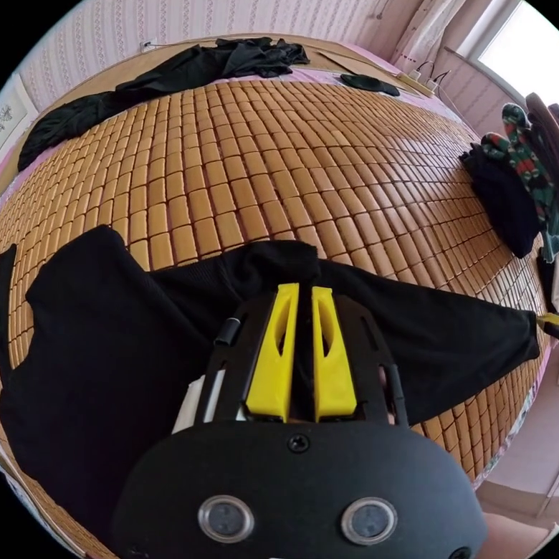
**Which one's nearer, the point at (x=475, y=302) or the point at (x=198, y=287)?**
point at (x=198, y=287)

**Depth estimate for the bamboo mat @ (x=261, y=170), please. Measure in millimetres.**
255

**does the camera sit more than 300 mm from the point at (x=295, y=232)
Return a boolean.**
false

